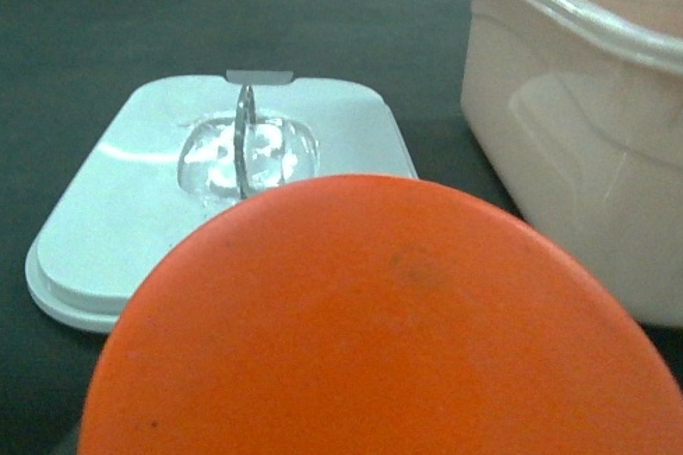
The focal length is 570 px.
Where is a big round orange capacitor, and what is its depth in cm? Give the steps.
Position in the image: (394, 360)
Edge pixels: (104, 351), (657, 351)
Size in pixels = 657 - 104 = 553 px
Real size ~ 6.7 cm
Depth = focal length * real size / size in pixels = 570 * 6.7 / 553 = 6.9 cm
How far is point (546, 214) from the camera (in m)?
0.314
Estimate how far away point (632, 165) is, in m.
0.239
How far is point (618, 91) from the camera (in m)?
0.233
